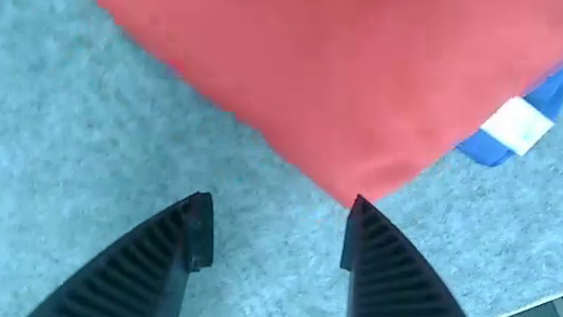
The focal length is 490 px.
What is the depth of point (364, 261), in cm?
10.3
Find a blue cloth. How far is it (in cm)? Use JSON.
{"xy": [481, 147], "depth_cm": 17.9}
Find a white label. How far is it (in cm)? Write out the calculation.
Location: (518, 126)
Edges: (500, 108), (535, 143)
Size in pixels = sqrt((535 - 500)**2 + (143 - 108)**2) = 49 px
True size ~ 1.8 cm
Depth = focal length * true size / size in pixels = 490 * 1.8 / 49 = 18.0 cm
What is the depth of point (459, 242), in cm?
23.9
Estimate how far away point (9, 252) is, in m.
0.25
